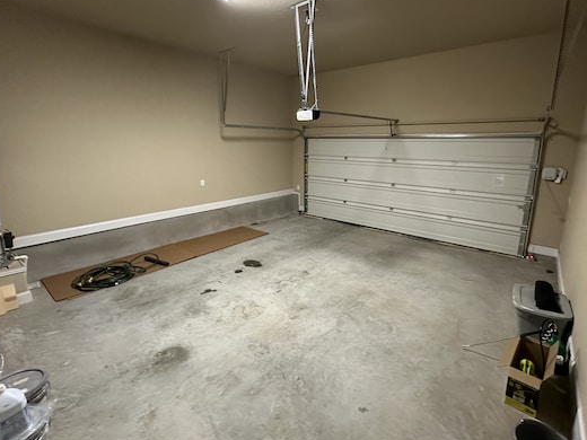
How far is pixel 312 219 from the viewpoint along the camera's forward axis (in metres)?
6.37

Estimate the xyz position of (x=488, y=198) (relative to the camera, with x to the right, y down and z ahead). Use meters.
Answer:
(3.04, -0.35, 4.19)

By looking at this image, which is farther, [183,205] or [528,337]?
[183,205]

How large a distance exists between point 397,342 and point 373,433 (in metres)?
0.85

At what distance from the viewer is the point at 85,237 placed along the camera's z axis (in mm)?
3993

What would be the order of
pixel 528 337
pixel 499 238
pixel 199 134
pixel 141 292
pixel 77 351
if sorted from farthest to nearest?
pixel 199 134 → pixel 499 238 → pixel 141 292 → pixel 77 351 → pixel 528 337

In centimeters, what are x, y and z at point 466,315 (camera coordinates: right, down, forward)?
(168, 90, 269)

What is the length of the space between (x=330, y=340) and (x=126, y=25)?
14.1 ft

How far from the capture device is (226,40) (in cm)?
397

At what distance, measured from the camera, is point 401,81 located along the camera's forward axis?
4.72 m

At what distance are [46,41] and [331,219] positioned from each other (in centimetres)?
513

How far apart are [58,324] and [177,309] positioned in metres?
0.98

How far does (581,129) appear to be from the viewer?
10.3 ft

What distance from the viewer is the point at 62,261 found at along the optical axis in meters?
3.85

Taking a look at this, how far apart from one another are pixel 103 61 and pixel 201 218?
8.59 feet

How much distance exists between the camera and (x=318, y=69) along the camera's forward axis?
5646 millimetres

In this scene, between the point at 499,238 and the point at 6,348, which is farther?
the point at 499,238

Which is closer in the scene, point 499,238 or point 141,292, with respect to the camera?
point 141,292

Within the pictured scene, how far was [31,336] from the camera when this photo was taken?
264cm

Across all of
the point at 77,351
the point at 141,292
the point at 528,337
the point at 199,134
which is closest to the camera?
the point at 528,337

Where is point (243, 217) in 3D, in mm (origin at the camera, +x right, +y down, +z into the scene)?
(-966, -87, 5843)

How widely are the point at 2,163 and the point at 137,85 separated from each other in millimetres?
1779

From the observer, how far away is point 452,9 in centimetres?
278
